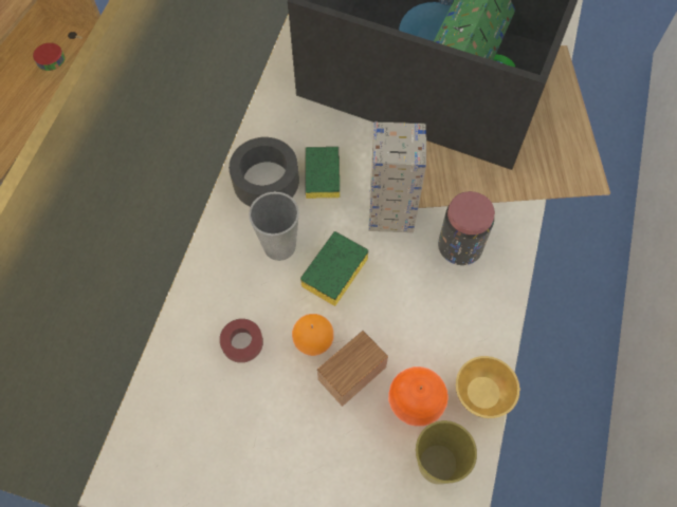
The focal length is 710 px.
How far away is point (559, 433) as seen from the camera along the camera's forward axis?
1.629 meters

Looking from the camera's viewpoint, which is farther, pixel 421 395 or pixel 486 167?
pixel 486 167

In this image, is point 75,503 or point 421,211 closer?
point 421,211

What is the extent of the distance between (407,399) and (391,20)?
2.443ft

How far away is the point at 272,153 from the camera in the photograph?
1.174 meters

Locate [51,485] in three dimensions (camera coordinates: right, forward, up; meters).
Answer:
(-0.490, 1.208, -0.396)

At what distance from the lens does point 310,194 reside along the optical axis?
3.787 ft

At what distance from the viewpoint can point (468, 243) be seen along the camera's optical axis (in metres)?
1.037

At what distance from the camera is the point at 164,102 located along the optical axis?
1.270 metres

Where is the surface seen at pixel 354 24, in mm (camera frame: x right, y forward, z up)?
(24, 1045, 338)

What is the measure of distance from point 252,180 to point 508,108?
428 mm

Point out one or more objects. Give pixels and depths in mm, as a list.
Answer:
- bowl [487,387]: 1019 mm
- box [397,175]: 986 mm
- sponge [334,268]: 1074 mm

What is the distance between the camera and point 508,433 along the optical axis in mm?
1630

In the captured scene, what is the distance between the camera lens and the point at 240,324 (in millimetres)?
1048

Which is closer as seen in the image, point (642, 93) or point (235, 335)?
point (235, 335)

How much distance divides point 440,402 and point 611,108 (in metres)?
1.416

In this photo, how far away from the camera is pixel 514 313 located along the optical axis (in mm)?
1074

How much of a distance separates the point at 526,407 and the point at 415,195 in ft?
2.737
